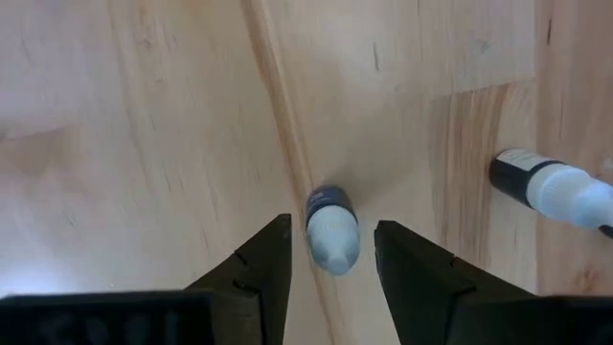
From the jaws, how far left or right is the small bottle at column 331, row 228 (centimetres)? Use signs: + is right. -0.3
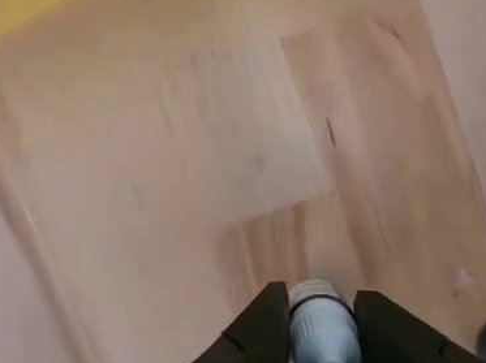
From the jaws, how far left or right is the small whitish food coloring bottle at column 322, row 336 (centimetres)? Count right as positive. -0.3
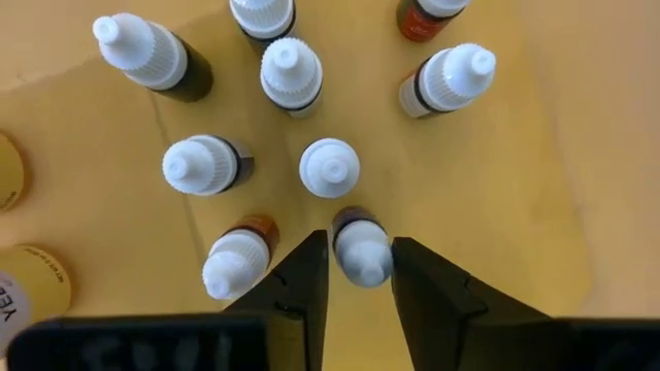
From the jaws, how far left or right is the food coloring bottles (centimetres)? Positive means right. -1.1
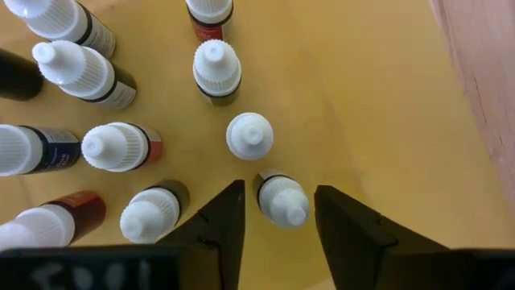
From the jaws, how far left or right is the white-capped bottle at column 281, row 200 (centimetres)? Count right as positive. -0.3
